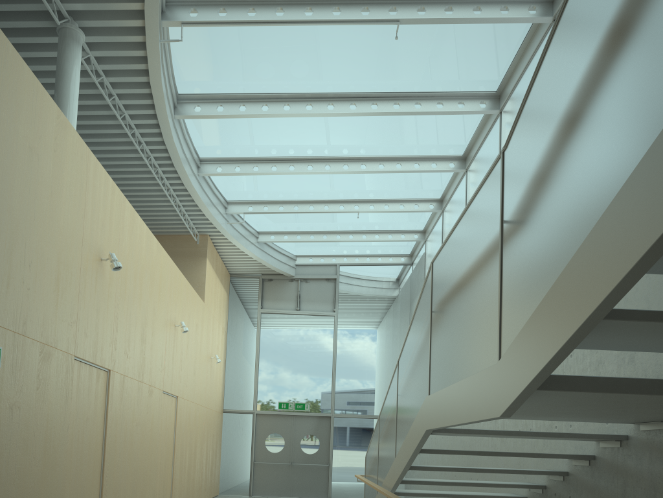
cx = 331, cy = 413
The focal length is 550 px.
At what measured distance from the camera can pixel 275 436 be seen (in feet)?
46.2

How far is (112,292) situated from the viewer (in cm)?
618

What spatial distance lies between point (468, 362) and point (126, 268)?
5.04m

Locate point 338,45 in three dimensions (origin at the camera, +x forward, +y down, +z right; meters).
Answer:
(6.51, -4.35, 0.08)

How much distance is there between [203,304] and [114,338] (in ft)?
16.4

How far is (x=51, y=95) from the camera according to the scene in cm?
660

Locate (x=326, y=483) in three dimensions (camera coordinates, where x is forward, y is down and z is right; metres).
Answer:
(14.02, 1.77, -0.12)

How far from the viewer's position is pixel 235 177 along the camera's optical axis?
9.82 metres

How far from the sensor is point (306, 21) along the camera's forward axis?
229 inches

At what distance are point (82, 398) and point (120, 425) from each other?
106 centimetres

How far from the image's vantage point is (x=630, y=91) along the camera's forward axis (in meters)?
1.50

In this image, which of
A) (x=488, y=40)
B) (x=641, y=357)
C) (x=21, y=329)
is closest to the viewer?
(x=641, y=357)

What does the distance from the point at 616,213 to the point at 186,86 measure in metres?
7.29

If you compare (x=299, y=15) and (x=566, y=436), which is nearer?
(x=566, y=436)

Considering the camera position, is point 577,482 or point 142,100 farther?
point 142,100

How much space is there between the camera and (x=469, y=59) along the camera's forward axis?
269 inches

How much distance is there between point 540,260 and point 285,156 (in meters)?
8.09

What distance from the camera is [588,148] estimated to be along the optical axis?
1.73m

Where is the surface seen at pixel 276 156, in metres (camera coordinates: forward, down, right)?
(9.10, -4.25, -0.92)

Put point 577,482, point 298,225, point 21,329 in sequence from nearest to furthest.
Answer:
1. point 21,329
2. point 577,482
3. point 298,225

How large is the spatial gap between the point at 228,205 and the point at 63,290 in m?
6.60

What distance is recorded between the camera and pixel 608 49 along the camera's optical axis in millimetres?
1629

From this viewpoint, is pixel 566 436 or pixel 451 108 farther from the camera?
pixel 451 108
